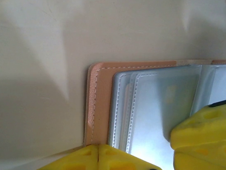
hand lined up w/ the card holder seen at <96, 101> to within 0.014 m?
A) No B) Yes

A) No

